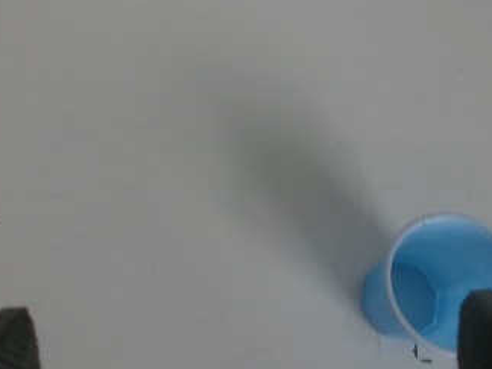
For alignment with the cup, is a rightward move of the end effector required?
yes

What's the approach distance from the fingertips to the cup?
about 0.244 meters

